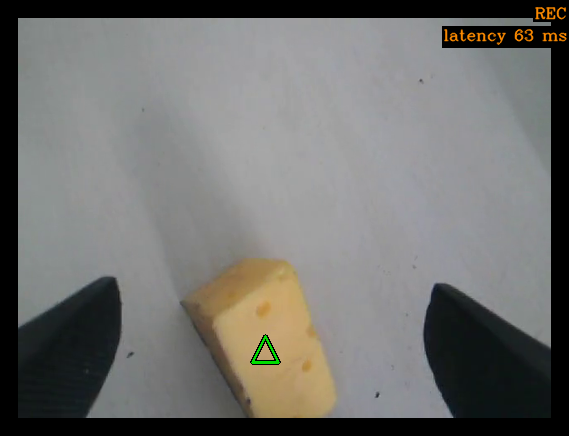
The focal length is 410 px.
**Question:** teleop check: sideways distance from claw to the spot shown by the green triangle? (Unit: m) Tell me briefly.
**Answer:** Estimate: 0.005 meters to the left.

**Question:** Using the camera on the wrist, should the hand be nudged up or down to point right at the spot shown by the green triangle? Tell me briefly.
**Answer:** Down in the wrist-cam view.

